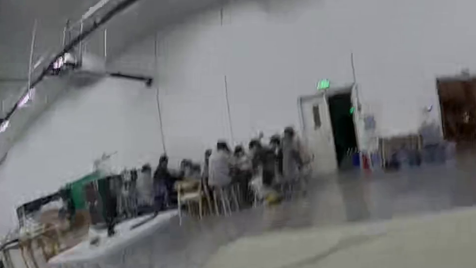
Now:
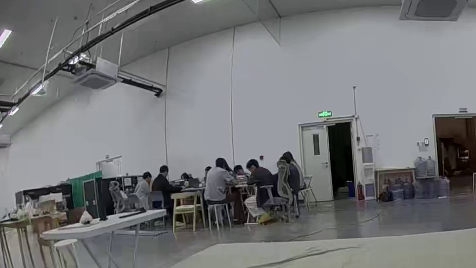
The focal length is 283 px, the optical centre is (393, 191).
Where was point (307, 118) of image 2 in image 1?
[305, 90]
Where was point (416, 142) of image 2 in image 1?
[420, 107]
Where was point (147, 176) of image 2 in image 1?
[146, 169]
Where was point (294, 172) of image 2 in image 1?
[296, 148]
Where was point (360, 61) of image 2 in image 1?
[355, 27]
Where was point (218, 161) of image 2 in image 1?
[219, 145]
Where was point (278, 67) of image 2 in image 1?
[271, 40]
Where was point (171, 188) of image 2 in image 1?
[172, 178]
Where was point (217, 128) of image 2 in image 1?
[213, 110]
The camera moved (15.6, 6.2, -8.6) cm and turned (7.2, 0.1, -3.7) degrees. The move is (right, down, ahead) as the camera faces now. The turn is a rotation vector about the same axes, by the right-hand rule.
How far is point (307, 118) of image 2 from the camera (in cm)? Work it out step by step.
In image 1: (305, 90)
Lens distortion: too large to triangulate
Estimated depth ≈ 699.8 cm
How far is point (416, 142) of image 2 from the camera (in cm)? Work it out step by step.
In image 1: (420, 107)
Lens distortion: small
With the camera's turn undone = (420, 107) rotated by (-7.2, -0.1, 3.7) degrees = (423, 146)
Shift in x = 423 - 416 = 7 px, too small to triangulate
Estimated depth ≈ 723.8 cm
